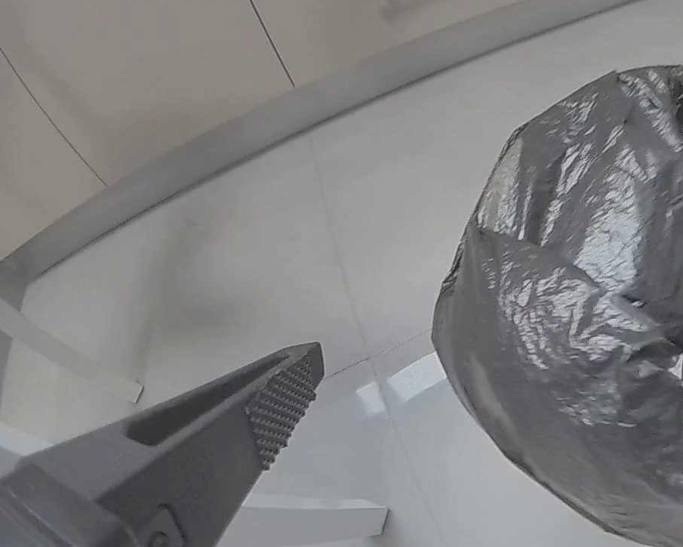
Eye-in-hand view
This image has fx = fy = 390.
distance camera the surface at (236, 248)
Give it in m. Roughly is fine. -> 0.63 m from the camera.
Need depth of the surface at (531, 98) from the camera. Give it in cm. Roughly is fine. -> The surface at (531, 98) sits about 52 cm away.
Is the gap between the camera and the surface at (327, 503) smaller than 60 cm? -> Yep
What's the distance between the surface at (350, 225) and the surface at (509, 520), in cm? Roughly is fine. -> The distance is about 39 cm.
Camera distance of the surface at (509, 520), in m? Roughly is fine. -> Roughly 0.30 m.
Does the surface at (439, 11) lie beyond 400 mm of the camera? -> Yep
